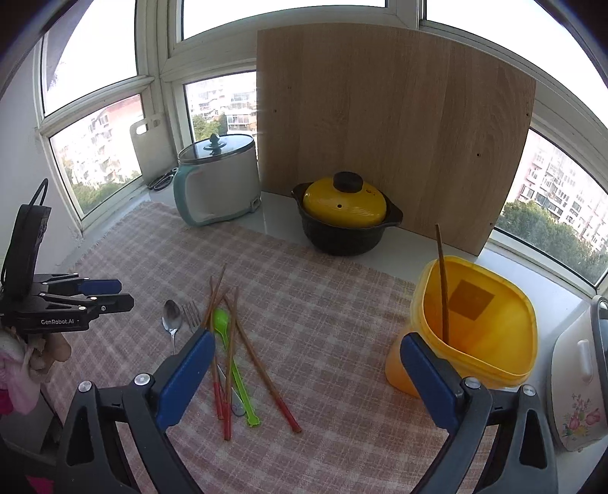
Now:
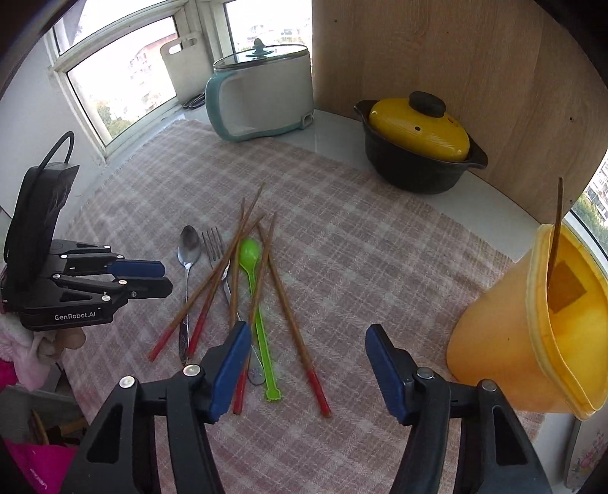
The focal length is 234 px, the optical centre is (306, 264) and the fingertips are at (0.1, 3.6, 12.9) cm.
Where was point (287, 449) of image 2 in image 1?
[272, 463]
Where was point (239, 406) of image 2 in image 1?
[228, 433]
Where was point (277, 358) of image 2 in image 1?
[252, 394]
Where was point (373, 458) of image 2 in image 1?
[344, 461]
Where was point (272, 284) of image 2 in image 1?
[241, 341]
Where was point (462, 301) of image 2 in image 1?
[393, 332]
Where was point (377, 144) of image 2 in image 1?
[309, 223]
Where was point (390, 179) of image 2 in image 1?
[323, 249]
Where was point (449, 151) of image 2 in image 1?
[368, 217]
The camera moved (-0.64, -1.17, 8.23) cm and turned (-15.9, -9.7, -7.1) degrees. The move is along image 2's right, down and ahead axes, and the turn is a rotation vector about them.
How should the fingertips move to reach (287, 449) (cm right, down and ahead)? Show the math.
Match in image 1: (272, 463)
Lens distortion: too large to triangulate
Depth by eye ≈ 16.2 cm
Right of the camera ≈ -1.7 cm
Down from the camera ≈ 16.7 cm
Offset = (right, down, depth) - fingertips = (-1.7, 16.7, 16.2) - (0.1, 3.6, 12.9) = (-1.8, 13.1, 3.3) cm
Is that point where the fingertips would close? no
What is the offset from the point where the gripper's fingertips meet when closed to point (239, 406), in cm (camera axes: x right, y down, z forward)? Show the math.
Match in image 1: (228, 433)
Lens distortion: too large to triangulate
Depth by eye ≈ 18.0 cm
Right of the camera ≈ -6.1 cm
Down from the camera ≈ 13.0 cm
Offset = (right, down, depth) - fingertips = (-6.1, 13.0, 18.0) - (0.1, 3.6, 12.9) = (-6.2, 9.4, 5.1) cm
Is that point where the fingertips would close? no
